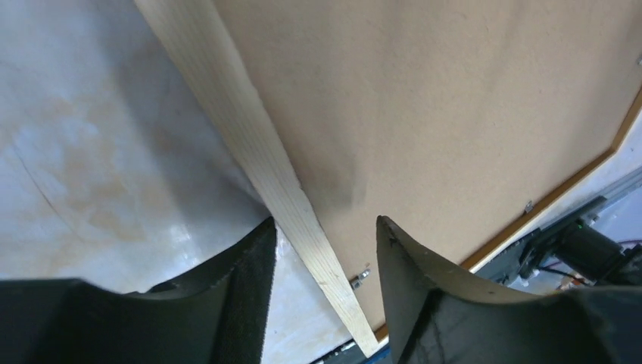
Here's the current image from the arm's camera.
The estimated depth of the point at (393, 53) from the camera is 13.1 centimeters.
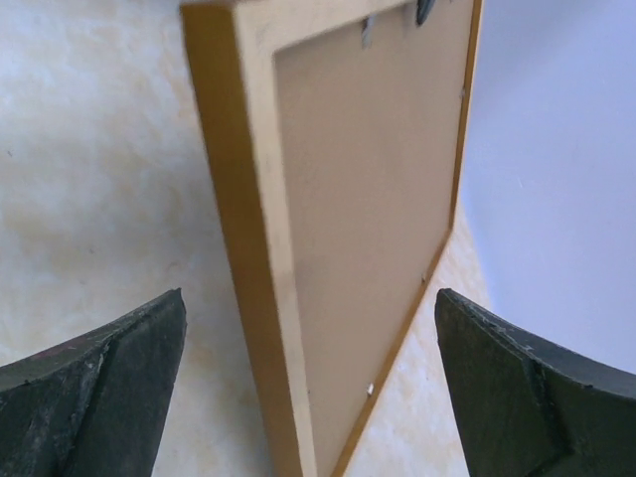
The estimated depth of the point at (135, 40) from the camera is 33.0 centimeters.
